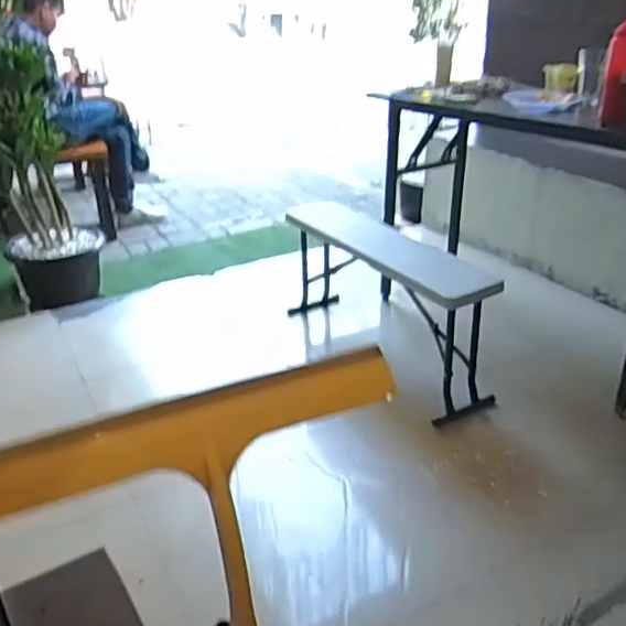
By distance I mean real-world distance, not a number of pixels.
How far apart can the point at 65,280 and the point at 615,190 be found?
2.028 metres

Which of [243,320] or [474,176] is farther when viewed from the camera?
[474,176]

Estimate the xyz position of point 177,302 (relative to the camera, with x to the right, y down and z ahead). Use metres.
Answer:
(-0.507, -0.040, 2.440)

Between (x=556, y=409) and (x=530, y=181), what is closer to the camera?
(x=556, y=409)

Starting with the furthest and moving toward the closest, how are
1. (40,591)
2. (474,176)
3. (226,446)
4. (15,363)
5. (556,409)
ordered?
(474,176), (15,363), (556,409), (40,591), (226,446)

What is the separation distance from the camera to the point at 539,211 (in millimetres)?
2491

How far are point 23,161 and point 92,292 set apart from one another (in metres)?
0.578

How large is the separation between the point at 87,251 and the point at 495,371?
1.615 m

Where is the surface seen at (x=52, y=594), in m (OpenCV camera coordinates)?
(-0.472, 0.509, 1.172)

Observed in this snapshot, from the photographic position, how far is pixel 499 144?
2.566 metres

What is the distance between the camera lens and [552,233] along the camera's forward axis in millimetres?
2433

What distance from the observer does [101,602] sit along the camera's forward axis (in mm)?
1207

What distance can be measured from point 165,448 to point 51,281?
2.419m

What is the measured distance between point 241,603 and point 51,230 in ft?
7.905

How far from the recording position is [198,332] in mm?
2312

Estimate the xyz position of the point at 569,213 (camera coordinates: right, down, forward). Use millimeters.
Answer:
(926, -361, 2366)

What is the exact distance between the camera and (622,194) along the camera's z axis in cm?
214.3

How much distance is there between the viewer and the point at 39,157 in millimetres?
2346

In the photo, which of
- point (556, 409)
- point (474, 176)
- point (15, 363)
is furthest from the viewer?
point (474, 176)

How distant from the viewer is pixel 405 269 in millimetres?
1885

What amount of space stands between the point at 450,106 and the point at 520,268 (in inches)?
33.45

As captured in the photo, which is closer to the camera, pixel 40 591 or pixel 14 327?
pixel 40 591

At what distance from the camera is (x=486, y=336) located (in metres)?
2.000
